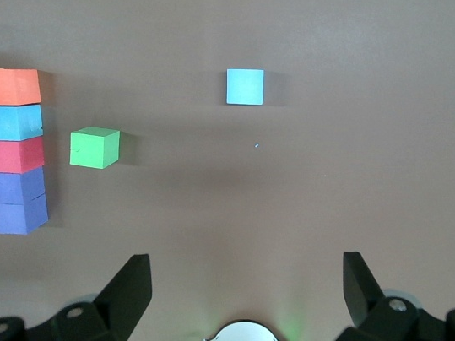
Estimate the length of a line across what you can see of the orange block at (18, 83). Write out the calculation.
Physical size ≈ 6.2 cm
Endpoints: (18, 69), (18, 105)
Size in pixels = 105 - 69 = 36 px
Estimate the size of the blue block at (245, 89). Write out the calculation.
Physical size ≈ 5.8 cm
Endpoints: (245, 69), (245, 104)
Size in pixels = 104 - 69 = 35 px
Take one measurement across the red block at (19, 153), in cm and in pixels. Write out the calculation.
Physical size ≈ 5.9 cm
Endpoints: (18, 141), (21, 173)
Size in pixels = √((21 - 18)² + (173 - 141)²) = 32 px
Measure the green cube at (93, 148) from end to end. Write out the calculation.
Physical size ≈ 7.4 cm
Endpoints: (93, 167), (95, 127)
Size in pixels = √((95 - 93)² + (167 - 127)²) = 40 px
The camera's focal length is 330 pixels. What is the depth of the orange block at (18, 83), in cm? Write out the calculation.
Depth = focal length × physical size / size in pixels = 330 × 6.2 / 36 = 56.8 cm
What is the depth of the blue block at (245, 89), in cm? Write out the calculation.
Depth = focal length × physical size / size in pixels = 330 × 5.8 / 35 = 54.7 cm
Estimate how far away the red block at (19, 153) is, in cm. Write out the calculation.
Depth = focal length × physical size / size in pixels = 330 × 5.9 / 32 = 60.8 cm
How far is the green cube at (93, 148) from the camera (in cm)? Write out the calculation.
Depth = focal length × physical size / size in pixels = 330 × 7.4 / 40 = 61.0 cm
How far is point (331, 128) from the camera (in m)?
0.622
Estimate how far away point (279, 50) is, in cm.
59.5
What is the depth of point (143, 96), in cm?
61.6
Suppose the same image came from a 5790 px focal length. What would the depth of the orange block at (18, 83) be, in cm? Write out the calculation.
Depth = focal length × physical size / size in pixels = 5790 × 6.2 / 36 = 997.2 cm
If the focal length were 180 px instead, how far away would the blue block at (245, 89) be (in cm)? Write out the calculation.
Depth = focal length × physical size / size in pixels = 180 × 5.8 / 35 = 29.8 cm
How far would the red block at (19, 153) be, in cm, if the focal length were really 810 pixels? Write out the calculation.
Depth = focal length × physical size / size in pixels = 810 × 5.9 / 32 = 149.3 cm
